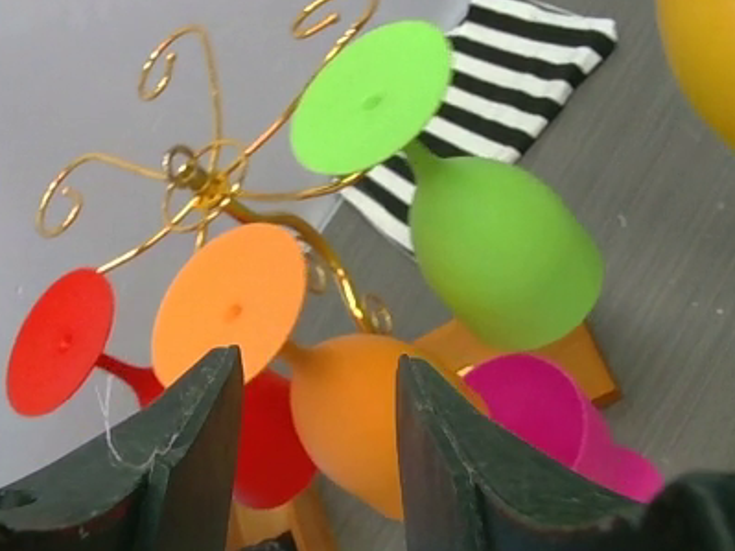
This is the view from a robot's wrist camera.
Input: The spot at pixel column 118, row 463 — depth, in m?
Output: The spot at pixel column 118, row 463 sits about 0.085m away.
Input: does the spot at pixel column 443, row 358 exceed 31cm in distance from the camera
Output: yes
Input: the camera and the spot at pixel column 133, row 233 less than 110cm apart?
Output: yes
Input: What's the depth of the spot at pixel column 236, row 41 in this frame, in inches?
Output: Roughly 27.4in.
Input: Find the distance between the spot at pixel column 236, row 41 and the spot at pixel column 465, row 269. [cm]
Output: Approximately 45.3cm.
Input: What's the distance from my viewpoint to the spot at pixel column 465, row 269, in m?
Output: 0.343m, roughly.
